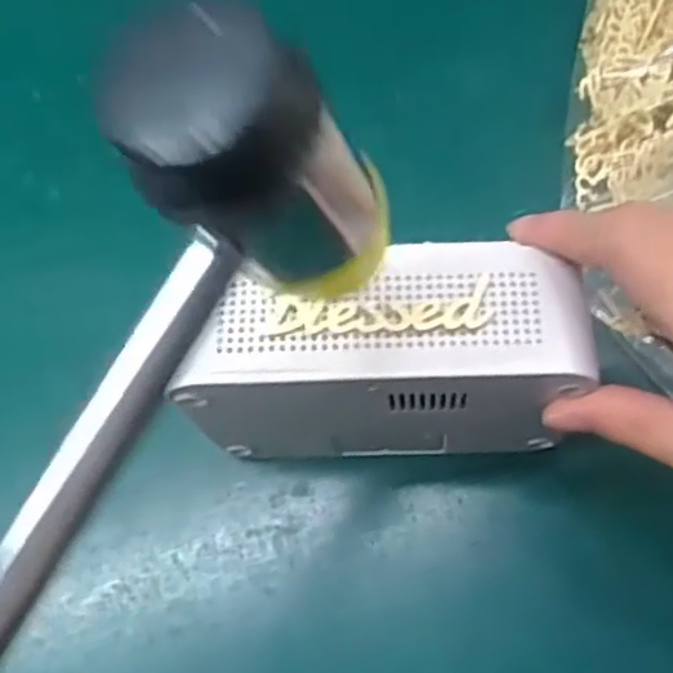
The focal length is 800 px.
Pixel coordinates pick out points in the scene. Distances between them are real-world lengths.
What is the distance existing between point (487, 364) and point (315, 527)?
118 mm

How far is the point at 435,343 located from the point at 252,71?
12.1 cm

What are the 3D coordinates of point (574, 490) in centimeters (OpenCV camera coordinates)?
(9.1, 5.9, 30.3)

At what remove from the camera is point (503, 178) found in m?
0.35

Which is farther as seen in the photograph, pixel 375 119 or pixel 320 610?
pixel 375 119

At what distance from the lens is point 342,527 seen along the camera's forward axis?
0.31 meters

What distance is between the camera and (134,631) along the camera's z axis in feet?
0.99

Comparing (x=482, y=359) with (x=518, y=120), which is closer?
(x=482, y=359)

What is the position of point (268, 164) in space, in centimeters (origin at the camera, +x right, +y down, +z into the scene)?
(-1.0, -2.7, 12.5)

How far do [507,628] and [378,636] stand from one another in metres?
0.05

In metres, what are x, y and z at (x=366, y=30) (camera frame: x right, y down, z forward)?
(0.015, -0.148, 0.383)

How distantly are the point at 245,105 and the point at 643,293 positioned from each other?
129mm

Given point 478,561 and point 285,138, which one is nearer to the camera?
point 285,138

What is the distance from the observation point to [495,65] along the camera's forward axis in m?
0.36

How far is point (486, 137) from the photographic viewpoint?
35.6 centimetres

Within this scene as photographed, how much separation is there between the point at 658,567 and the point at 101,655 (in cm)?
20.8

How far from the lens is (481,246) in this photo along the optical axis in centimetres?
23.9

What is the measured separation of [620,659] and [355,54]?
11.26 inches

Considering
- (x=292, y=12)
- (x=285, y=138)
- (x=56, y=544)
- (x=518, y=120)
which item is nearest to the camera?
(x=285, y=138)

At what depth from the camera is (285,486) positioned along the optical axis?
1.035 feet

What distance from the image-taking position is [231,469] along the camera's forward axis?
12.57 inches

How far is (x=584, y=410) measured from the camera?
23.4cm

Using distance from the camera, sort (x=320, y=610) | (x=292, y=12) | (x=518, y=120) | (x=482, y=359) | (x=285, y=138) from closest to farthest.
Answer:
(x=285, y=138) < (x=482, y=359) < (x=320, y=610) < (x=518, y=120) < (x=292, y=12)
